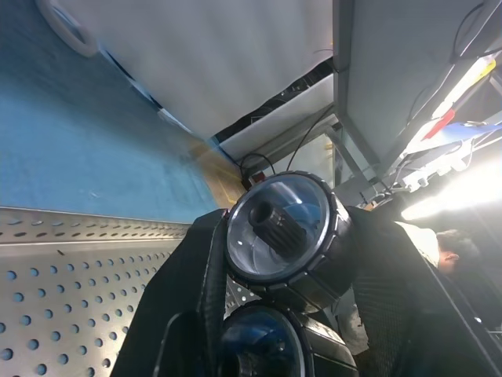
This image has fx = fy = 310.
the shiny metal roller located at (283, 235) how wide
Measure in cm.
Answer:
3.3 cm
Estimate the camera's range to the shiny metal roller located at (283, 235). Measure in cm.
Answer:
8.0 cm
